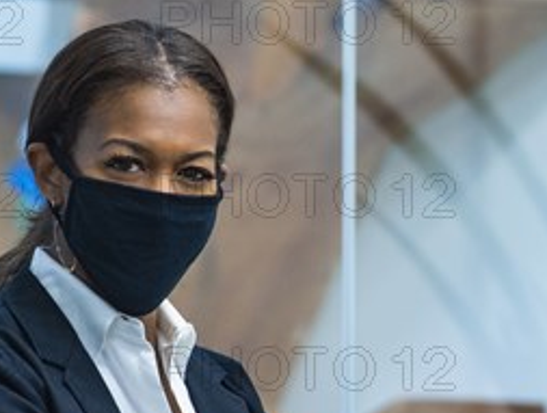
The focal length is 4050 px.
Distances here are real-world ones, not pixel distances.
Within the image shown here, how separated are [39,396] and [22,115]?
10.2 feet

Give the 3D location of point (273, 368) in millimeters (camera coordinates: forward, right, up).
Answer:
(7270, 0, -291)

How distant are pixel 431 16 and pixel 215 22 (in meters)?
0.49

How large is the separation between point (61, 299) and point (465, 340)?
132 inches

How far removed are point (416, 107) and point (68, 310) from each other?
10.8ft

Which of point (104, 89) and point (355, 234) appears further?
point (355, 234)

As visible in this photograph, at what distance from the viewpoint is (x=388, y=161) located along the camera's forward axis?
7.40 metres

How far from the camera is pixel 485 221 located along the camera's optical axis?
7580mm

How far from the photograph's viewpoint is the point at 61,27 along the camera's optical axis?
712 centimetres

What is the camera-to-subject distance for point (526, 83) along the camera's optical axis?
7.61 meters

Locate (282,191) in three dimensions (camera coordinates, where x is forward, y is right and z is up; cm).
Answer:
(723, 2, 3)

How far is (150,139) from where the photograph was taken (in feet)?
14.0

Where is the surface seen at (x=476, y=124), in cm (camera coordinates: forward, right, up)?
(758, 38, 15)

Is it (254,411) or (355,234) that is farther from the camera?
(355,234)

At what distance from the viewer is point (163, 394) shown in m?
4.36

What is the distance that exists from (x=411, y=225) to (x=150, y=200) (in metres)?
3.31

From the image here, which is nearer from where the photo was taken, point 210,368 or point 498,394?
point 210,368

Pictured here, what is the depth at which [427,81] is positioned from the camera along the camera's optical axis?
7508 millimetres

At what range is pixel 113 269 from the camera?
4.25 meters

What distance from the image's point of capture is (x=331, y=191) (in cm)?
725

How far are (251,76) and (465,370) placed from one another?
0.74 meters
